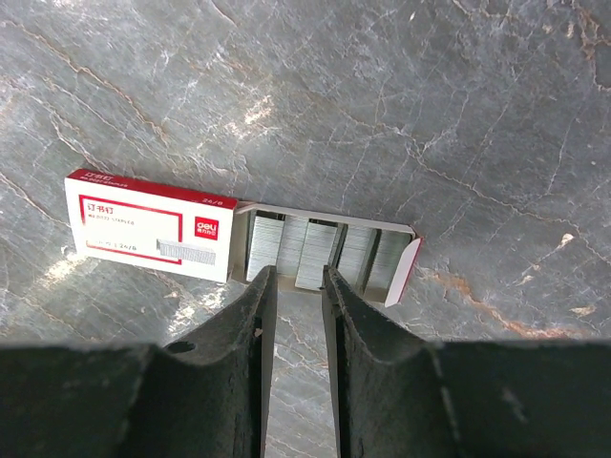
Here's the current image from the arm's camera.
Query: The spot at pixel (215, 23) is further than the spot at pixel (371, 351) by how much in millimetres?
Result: 54
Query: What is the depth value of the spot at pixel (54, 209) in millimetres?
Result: 169
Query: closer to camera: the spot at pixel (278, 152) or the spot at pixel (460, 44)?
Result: spot at pixel (460, 44)
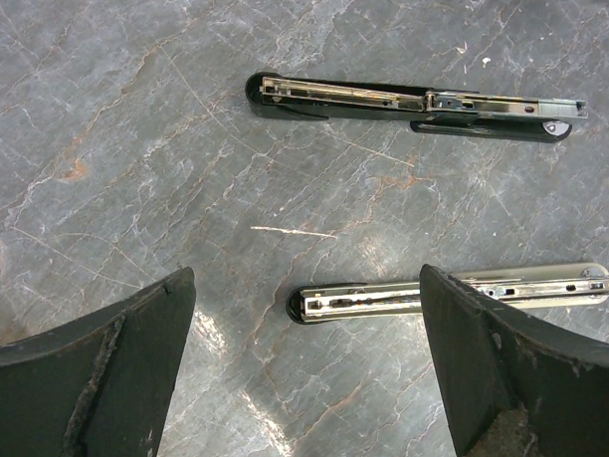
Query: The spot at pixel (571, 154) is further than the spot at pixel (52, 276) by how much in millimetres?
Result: 71
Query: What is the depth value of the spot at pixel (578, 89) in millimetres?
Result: 356
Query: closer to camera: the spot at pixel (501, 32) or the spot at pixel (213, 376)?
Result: spot at pixel (213, 376)
